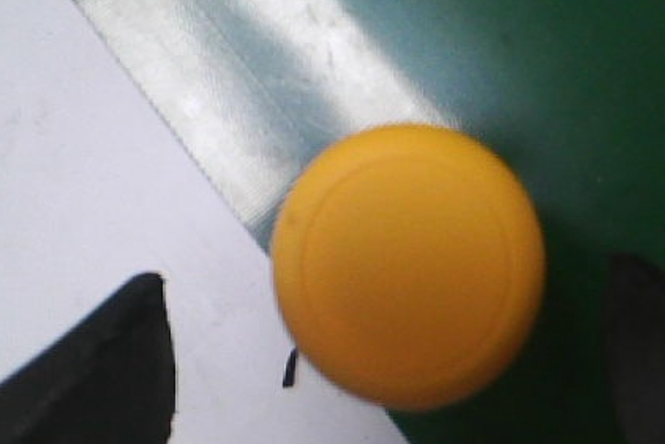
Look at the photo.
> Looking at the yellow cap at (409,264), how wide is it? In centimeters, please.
Just about 3.7 centimeters.
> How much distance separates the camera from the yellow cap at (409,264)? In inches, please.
It's about 4.1 inches away.
